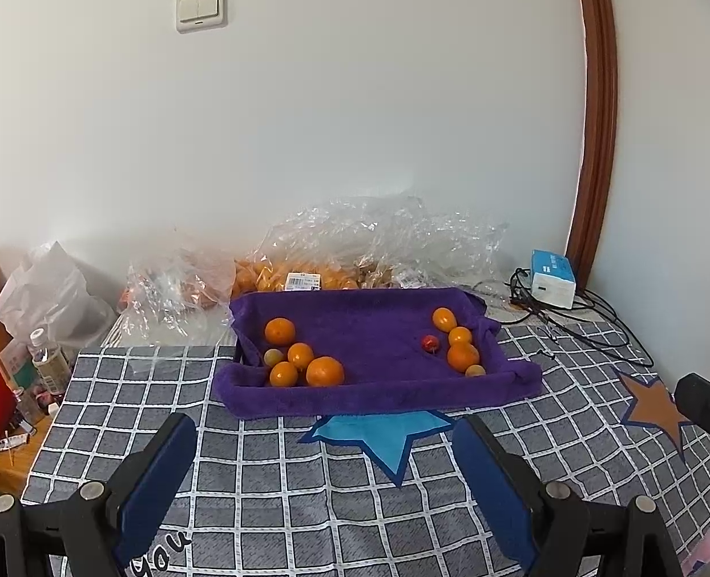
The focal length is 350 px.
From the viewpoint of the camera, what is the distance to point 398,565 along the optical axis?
210 millimetres

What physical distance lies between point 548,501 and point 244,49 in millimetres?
657

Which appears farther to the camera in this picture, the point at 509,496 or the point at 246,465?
the point at 246,465

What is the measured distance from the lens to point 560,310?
0.578m

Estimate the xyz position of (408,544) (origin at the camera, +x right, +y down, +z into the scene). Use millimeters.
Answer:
(49, 207, 230)

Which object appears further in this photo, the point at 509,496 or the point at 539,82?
the point at 539,82

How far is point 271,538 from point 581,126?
0.903 m

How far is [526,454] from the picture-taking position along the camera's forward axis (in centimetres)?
30.9

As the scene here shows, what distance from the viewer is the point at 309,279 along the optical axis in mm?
563

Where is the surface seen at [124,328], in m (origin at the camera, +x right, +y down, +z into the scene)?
(-0.318, 0.049, 0.407)

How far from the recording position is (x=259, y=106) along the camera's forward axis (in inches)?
20.79

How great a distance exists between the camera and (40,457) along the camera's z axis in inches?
9.26

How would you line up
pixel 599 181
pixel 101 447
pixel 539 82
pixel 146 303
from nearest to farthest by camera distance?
pixel 101 447
pixel 146 303
pixel 539 82
pixel 599 181

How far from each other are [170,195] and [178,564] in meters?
0.583

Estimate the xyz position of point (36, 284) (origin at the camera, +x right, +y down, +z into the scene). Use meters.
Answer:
(-0.534, -0.023, 0.410)

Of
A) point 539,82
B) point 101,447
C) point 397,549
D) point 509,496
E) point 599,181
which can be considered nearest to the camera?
point 509,496

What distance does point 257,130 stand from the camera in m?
0.547

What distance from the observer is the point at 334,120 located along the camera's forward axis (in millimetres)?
560

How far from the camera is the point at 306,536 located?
22.9cm

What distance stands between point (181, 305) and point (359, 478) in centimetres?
34.5

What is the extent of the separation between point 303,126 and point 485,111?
0.345 metres

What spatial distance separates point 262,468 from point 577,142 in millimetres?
848

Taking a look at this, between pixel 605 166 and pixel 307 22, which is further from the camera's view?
pixel 605 166
